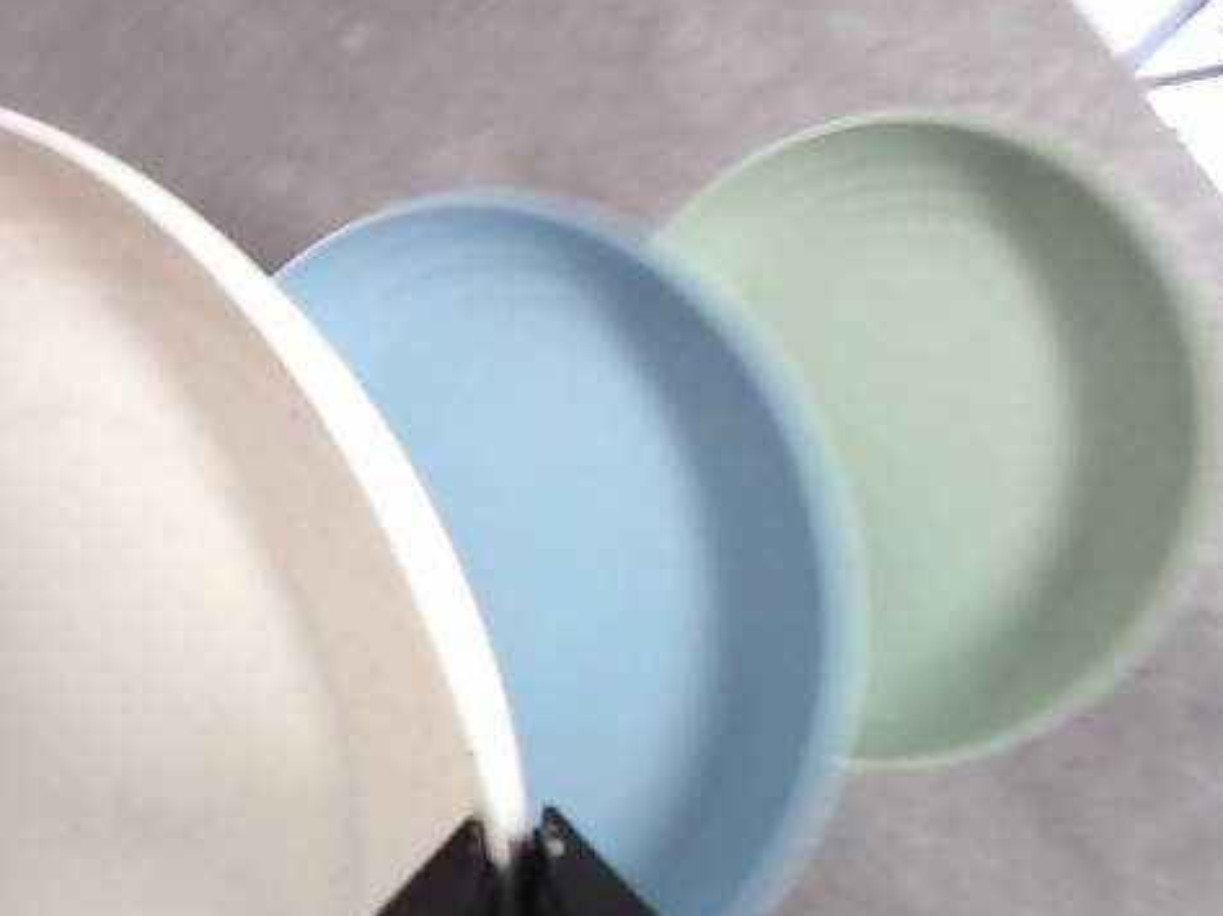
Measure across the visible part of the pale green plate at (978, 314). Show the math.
Real size ≈ 17.9 cm
Edge pixels: (866, 121), (1086, 698)
Size in pixels = sqrt((1086 - 866)^2 + (698 - 121)^2) = 618 px
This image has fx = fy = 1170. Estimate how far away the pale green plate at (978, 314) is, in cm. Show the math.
Depth = focal length * real size / size in pixels = 1170 * 17.9 / 618 = 33.9 cm
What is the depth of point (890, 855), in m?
0.434
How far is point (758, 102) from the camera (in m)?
0.531
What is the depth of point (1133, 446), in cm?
33.5
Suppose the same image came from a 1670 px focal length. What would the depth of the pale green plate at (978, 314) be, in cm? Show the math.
Depth = focal length * real size / size in pixels = 1670 * 17.9 / 618 = 48.4 cm
